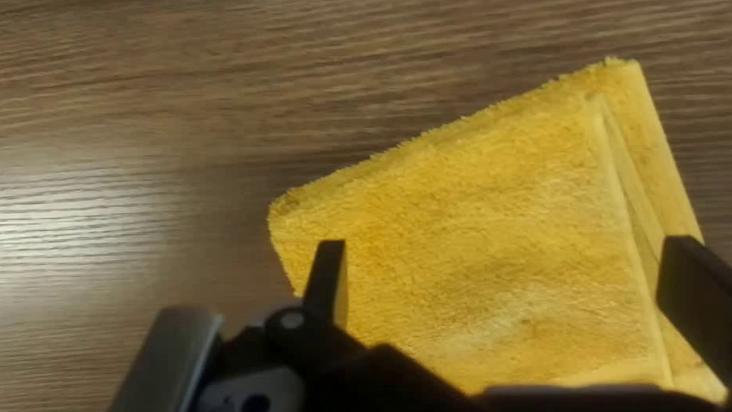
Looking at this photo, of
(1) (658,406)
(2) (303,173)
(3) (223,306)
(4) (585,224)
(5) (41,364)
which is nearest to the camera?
(1) (658,406)

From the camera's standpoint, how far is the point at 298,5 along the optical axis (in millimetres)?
258

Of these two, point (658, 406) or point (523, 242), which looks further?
point (523, 242)

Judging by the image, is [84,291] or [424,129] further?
[84,291]

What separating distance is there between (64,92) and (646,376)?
305mm

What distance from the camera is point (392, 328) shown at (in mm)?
270

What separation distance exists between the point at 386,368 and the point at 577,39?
0.631ft

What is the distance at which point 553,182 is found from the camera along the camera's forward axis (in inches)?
9.28

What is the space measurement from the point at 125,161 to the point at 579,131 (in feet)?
0.714

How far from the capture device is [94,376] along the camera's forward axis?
13.55 inches

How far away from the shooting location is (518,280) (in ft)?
0.831

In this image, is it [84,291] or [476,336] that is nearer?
[476,336]

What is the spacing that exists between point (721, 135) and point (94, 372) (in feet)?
1.136

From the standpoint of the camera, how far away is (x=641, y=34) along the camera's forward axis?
0.758 feet

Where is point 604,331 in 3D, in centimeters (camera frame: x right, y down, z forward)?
(10.6, 5.6, 25.1)

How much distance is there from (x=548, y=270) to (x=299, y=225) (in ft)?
0.373

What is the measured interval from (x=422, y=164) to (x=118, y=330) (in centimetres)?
20.0

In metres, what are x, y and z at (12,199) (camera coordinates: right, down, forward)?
(-0.186, -0.003, 0.320)

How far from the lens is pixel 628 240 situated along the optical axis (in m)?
0.238

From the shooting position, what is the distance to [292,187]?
28.4 centimetres

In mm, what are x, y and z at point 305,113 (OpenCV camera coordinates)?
(-28, -43, 272)

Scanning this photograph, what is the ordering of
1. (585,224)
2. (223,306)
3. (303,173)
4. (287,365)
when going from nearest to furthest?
1. (287,365)
2. (585,224)
3. (303,173)
4. (223,306)

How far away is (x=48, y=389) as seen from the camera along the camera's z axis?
35.4 cm
